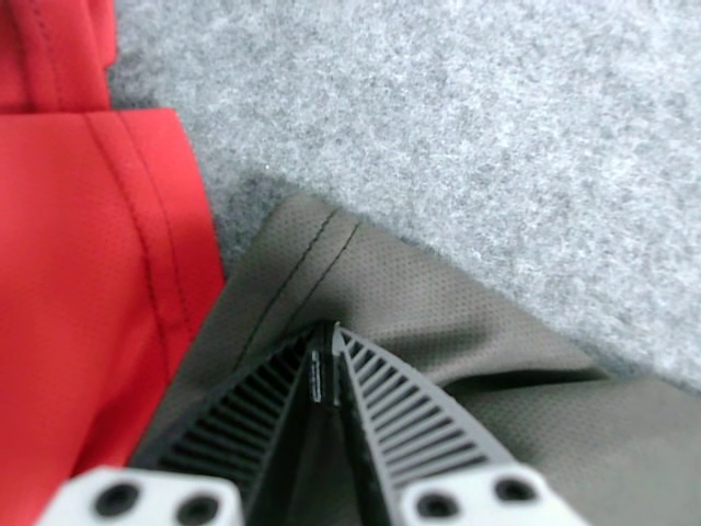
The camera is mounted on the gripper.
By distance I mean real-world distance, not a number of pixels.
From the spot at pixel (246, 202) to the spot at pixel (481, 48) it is 83 millimetres.
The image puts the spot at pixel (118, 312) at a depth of 129 millimetres.
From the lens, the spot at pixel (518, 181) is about 150 millimetres away.
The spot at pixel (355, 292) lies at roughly 136 millimetres from the camera.
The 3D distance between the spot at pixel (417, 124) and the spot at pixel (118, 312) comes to 99 millimetres.
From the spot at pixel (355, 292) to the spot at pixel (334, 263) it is 10 millimetres.
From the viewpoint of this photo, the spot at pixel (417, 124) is 147 millimetres away.
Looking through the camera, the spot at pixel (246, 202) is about 145 millimetres away.
